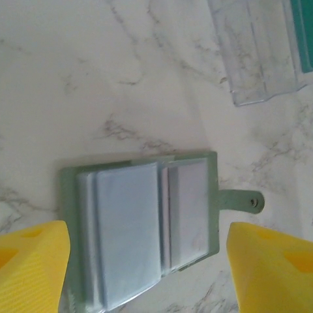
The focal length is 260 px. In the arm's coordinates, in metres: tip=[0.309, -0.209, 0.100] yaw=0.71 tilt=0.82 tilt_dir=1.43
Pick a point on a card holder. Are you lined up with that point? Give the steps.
Card holder: pixel (140, 228)
Going straight down, the gripper lands at: (63, 199)
Offset right in the picture ≈ 0.051 m
Offset up in the picture ≈ -0.024 m
Picture right, in the arm's axes = (cos(yaw), sin(yaw)) = (cos(0.71), sin(0.71)) = (0.758, 0.652)
Picture up, in the arm's axes = (-sin(yaw), cos(yaw)) = (-0.652, 0.758)
Move = offset right · picture right + offset up · picture up = 0.051 · (0.758, 0.652) + (-0.024) · (-0.652, 0.758) = (0.054, 0.015) m
Goal = tip + move = (0.309, -0.209) + (0.054, 0.015) = (0.363, -0.194) m
Distance to move = √(0.054² + 0.015²) = 0.056 m
Lined up (within 0.02 m)? 0.056 ≥ 0.02, so no
